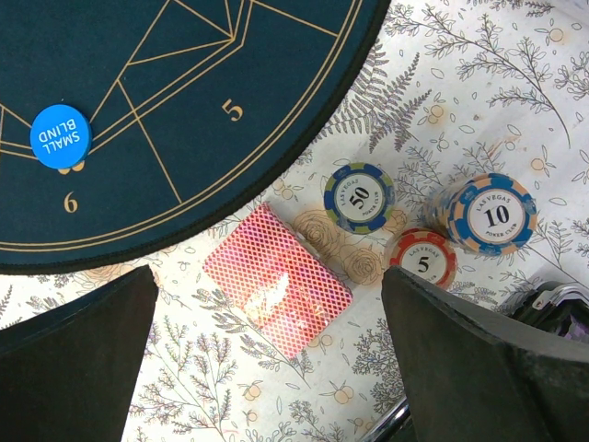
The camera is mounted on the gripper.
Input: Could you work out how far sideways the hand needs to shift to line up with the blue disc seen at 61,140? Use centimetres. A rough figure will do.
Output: Roughly 16 cm to the left for the blue disc seen at 61,140.
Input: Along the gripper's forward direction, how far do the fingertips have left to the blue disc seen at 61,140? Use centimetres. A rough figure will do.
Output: The blue disc seen at 61,140: 17 cm.
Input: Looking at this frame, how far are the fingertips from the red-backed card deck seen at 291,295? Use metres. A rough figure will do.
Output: Something like 0.13 m.
